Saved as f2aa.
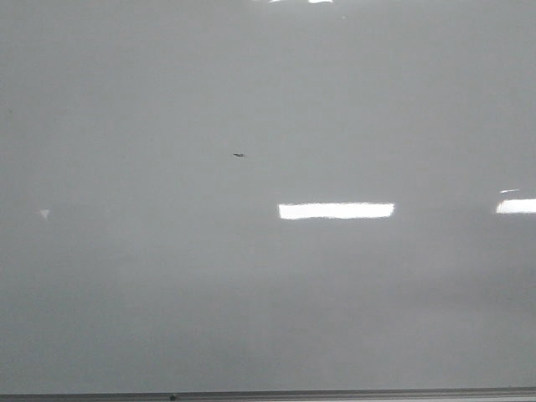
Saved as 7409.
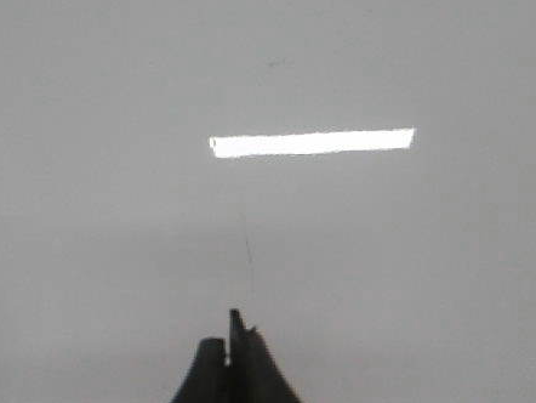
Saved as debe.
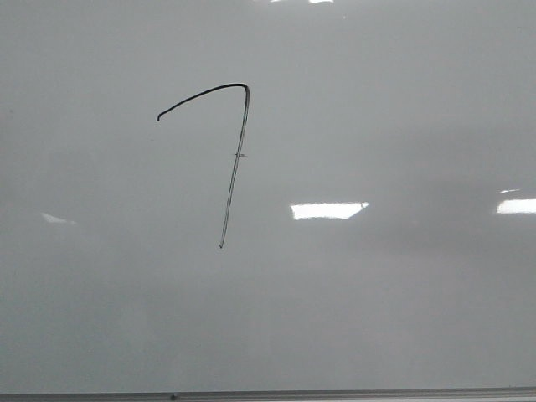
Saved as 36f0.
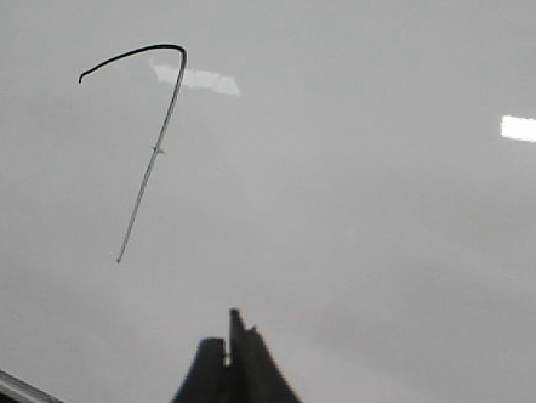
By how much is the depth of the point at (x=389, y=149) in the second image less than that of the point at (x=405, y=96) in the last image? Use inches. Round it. 2
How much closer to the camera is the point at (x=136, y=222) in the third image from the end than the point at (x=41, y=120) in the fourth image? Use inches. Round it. 7
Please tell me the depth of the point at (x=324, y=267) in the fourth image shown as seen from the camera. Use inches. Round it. 15
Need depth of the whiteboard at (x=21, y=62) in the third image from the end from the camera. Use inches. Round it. 12
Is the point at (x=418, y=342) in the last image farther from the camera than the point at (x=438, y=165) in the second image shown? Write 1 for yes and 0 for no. 1
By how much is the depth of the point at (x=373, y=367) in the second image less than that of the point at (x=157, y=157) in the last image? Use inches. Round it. 6
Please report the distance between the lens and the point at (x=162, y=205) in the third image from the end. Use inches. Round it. 12
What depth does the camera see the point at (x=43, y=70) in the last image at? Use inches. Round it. 18
